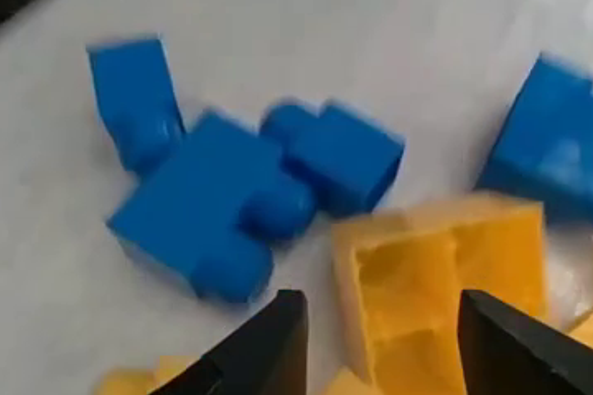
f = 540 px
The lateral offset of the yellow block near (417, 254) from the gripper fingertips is 2 centimetres right.
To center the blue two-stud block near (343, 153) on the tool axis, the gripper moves 0 centimetres left and 1 centimetre up.
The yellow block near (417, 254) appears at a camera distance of 17 centimetres.
